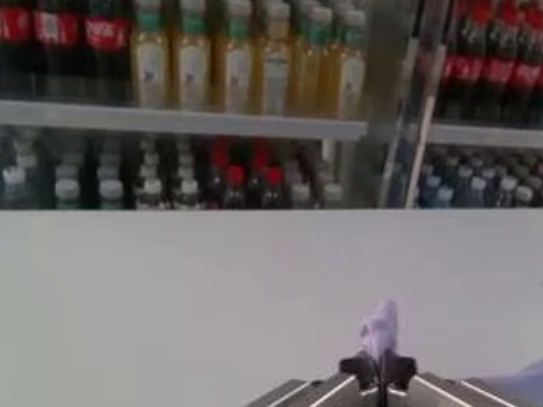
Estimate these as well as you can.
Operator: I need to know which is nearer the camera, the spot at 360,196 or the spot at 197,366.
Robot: The spot at 197,366
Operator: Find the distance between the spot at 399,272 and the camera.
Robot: Approximately 44.5 cm
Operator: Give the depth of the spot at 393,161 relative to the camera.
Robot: Approximately 100.9 cm
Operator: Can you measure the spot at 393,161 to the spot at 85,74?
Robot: Approximately 55.6 cm
